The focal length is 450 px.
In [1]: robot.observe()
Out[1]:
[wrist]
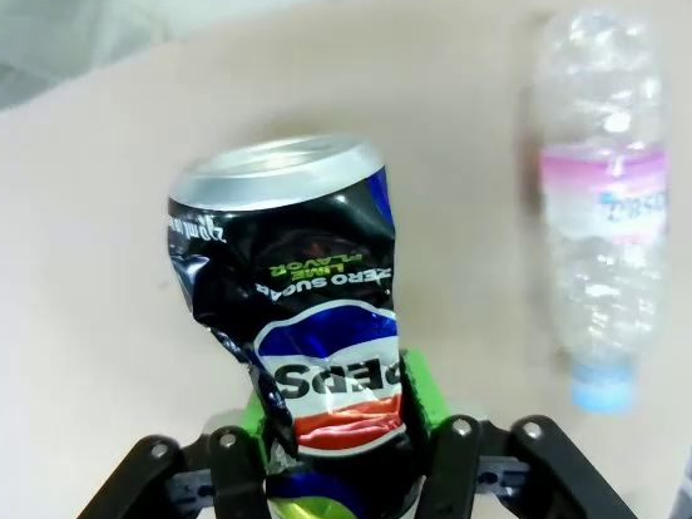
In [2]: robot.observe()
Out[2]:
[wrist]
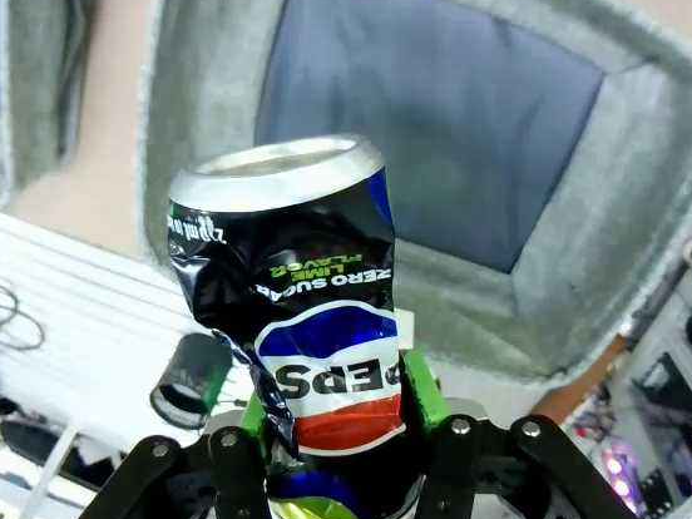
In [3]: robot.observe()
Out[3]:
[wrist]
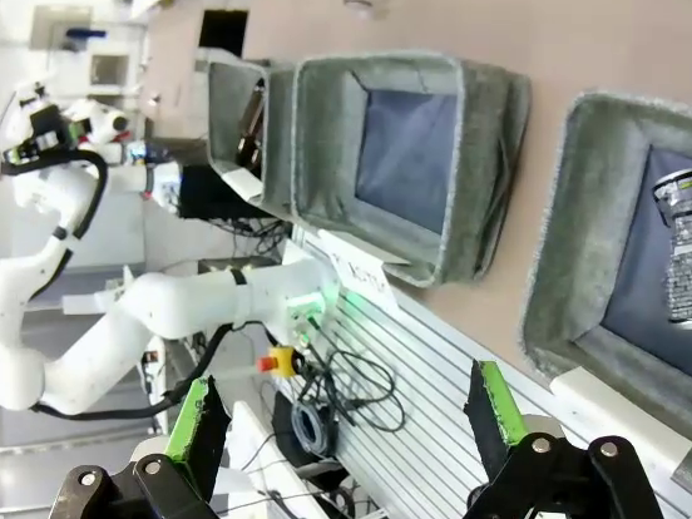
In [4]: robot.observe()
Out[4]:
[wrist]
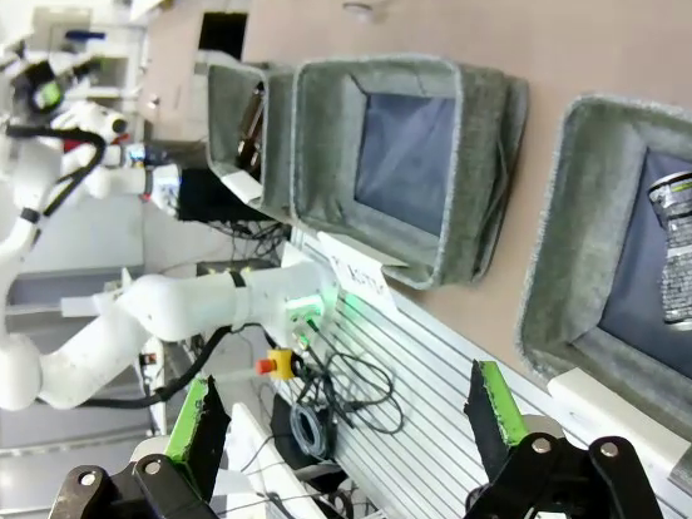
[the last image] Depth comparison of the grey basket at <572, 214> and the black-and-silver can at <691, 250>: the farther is the grey basket.
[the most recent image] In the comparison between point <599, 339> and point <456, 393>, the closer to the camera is point <599, 339>.
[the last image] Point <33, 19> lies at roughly 3622 mm from the camera.
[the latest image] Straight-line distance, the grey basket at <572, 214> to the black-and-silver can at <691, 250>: 105 mm.
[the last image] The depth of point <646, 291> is 328 mm.
